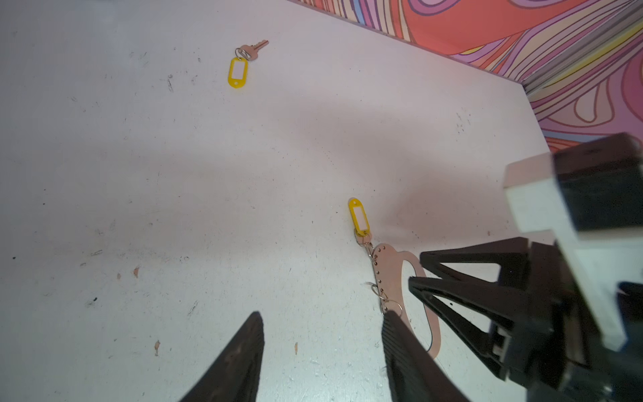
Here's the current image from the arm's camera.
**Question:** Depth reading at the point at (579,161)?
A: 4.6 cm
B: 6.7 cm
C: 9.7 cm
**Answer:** C

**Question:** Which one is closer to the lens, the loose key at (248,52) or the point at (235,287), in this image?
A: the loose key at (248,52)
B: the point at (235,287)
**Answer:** B

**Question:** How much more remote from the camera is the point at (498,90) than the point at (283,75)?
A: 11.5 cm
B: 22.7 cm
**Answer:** B

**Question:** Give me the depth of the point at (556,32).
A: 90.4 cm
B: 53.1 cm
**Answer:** B

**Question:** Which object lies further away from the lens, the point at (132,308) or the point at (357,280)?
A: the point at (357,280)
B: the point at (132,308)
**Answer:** A

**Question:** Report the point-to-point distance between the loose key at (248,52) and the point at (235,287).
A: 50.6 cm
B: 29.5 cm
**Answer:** B

